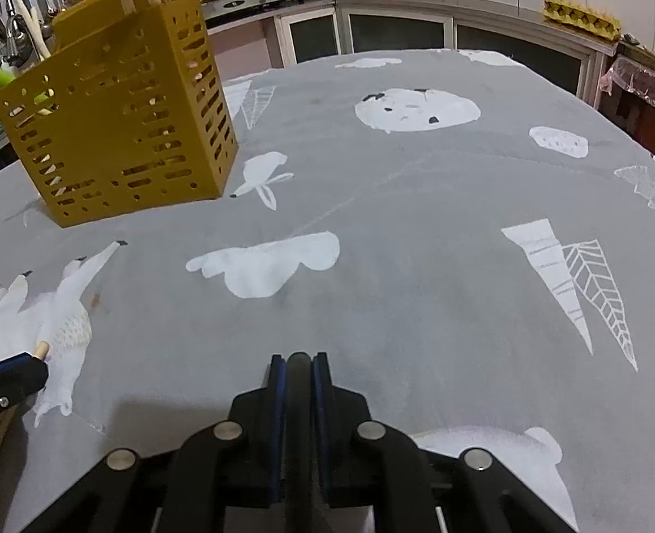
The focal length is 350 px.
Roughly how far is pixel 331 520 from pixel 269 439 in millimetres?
47

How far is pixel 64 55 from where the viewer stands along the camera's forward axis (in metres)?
0.130

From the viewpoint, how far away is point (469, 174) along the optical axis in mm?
205

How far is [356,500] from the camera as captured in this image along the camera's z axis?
0.065 metres

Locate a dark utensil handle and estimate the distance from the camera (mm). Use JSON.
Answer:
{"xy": [299, 411], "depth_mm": 113}

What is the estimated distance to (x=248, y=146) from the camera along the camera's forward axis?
25.6cm

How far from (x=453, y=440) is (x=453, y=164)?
171 mm

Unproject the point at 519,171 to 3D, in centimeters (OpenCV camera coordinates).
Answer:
(13.1, -6.4, 20.4)

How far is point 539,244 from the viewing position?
0.527 ft

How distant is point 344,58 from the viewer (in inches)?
14.90

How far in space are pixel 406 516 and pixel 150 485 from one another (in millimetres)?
54

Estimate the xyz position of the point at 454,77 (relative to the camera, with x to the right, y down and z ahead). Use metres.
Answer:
(0.143, -0.204, 0.324)

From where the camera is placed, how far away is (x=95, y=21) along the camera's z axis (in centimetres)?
17.0

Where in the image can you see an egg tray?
[579,17]

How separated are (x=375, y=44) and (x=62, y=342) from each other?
4.874 ft

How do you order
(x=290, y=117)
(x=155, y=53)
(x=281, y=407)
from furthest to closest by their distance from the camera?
(x=290, y=117)
(x=155, y=53)
(x=281, y=407)

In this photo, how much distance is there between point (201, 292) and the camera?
163 mm

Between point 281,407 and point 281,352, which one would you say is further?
point 281,352

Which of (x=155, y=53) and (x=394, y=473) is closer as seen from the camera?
(x=394, y=473)
